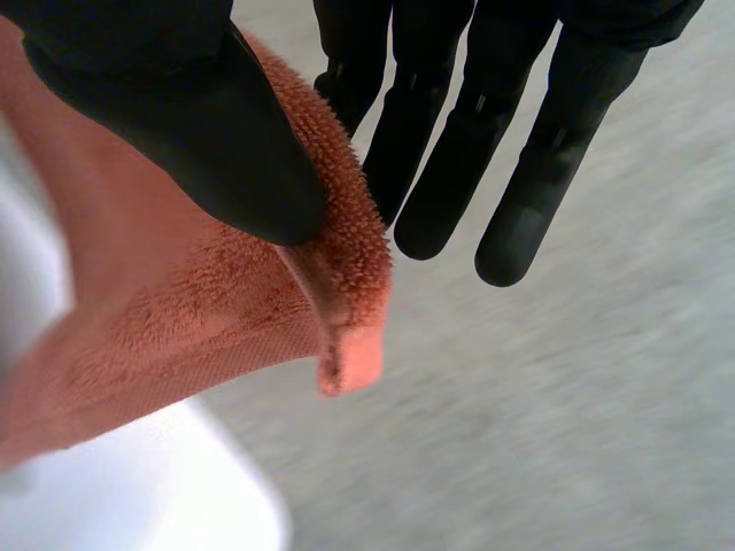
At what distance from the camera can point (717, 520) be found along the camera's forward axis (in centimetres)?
58.9

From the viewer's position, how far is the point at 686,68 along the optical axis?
53.0 centimetres

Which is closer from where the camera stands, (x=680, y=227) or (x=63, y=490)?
(x=63, y=490)

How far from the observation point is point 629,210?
0.546m

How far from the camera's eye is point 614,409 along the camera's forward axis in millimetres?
571

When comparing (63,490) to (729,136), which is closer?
(63,490)

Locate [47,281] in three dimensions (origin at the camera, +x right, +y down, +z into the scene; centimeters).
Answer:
(-33.1, 1.0, 47.0)

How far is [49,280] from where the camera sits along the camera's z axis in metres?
0.475

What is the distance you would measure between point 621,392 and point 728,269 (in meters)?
0.201

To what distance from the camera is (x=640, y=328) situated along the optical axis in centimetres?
56.1

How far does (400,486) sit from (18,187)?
1.937 feet

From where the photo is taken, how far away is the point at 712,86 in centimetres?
53.3

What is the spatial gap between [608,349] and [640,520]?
0.238m

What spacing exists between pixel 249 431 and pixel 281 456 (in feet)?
0.171

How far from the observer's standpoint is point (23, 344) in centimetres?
38.7

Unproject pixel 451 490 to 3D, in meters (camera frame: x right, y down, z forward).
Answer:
(0.114, 0.282, 0.580)

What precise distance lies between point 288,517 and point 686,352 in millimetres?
547

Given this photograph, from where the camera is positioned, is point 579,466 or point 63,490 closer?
point 63,490

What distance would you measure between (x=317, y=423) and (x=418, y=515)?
182 millimetres

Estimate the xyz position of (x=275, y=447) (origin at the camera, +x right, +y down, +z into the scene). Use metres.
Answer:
(-0.112, 0.222, 0.571)

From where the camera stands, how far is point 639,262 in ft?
1.814
